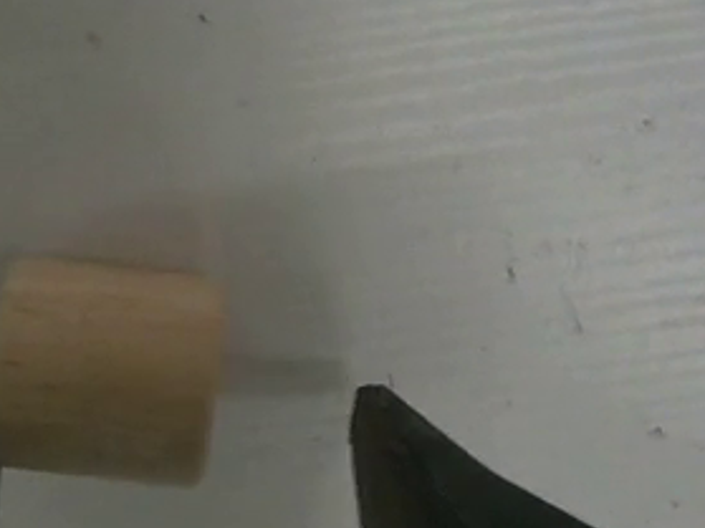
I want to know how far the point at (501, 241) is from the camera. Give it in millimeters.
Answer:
About 156 millimeters.
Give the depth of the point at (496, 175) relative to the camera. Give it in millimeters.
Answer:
About 152 millimeters.
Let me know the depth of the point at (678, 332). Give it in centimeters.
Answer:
About 17 centimeters.
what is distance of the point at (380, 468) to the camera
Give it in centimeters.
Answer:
About 12 centimeters.
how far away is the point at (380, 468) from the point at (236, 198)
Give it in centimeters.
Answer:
About 5 centimeters.
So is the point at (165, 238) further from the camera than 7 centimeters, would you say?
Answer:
Yes.
